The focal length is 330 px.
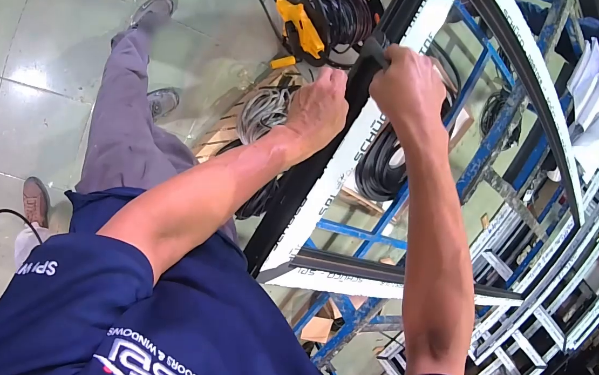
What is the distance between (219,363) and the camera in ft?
0.64

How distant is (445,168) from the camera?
1.020ft

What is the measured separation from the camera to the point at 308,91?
17.53 inches

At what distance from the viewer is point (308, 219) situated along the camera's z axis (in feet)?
1.83

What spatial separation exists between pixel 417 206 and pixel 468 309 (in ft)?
0.39

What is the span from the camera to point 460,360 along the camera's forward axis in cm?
27.8

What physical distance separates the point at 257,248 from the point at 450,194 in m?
0.37

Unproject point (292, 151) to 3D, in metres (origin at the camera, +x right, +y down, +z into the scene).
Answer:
(-0.008, -0.045, 0.413)

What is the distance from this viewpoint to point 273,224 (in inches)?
21.93

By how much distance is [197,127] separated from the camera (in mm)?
1274

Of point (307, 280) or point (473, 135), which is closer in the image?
point (307, 280)

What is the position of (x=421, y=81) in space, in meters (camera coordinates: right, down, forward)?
(0.131, -0.114, 0.327)

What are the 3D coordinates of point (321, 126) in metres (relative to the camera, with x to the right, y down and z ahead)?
(0.030, -0.081, 0.436)

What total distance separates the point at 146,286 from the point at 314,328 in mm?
2154

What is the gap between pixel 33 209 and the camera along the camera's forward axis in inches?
39.53

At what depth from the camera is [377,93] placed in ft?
1.15

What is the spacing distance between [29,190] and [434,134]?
1392 millimetres

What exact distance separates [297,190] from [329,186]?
0.05m

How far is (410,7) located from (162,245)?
18.27 inches
